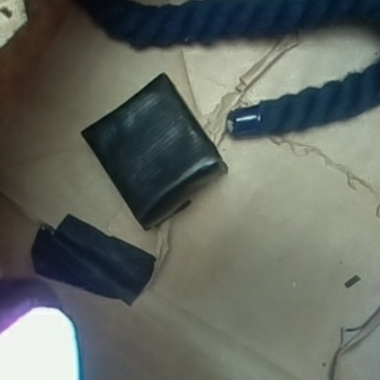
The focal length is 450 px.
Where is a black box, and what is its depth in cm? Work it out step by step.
Position in the image: (154, 151)
Edges: (122, 104), (186, 199)
Span in pixels = √((186 − 122)² + (199 − 104)²) = 115 px
Real span ≈ 4.5 cm
Distance from the camera = focal length × real span ÷ span in pixels = 450 × 4.5 ÷ 115 = 17.6 cm
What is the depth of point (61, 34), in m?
0.20
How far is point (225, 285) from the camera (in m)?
0.20
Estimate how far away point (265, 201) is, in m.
0.20
